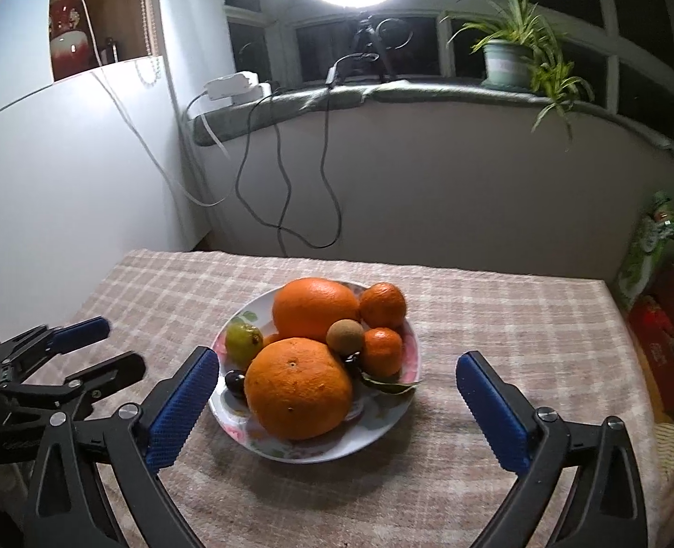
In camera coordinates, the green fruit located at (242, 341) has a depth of 0.225 metres.
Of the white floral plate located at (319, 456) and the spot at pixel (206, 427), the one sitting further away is the spot at pixel (206, 427).
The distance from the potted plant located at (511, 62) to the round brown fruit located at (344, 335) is 0.597 metres.
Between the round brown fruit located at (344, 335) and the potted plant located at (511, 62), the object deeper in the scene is the potted plant.
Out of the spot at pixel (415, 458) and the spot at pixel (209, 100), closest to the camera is the spot at pixel (415, 458).
